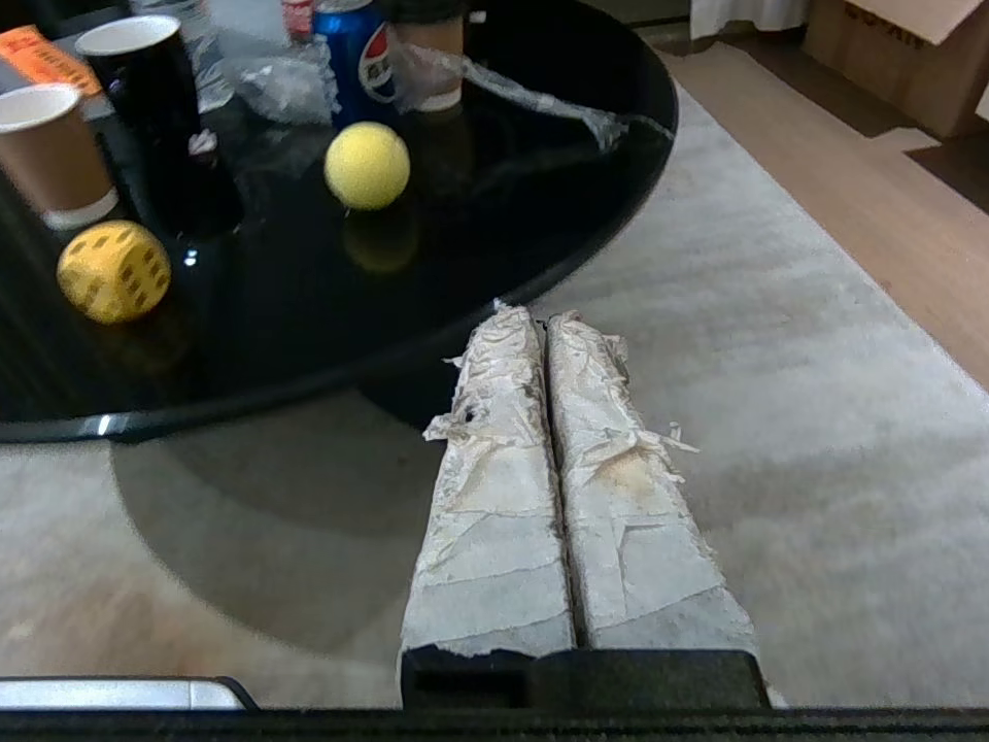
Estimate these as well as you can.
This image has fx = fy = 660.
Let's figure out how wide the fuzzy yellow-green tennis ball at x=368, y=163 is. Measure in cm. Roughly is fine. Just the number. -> 7
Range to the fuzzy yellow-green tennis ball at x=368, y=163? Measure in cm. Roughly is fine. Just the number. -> 51
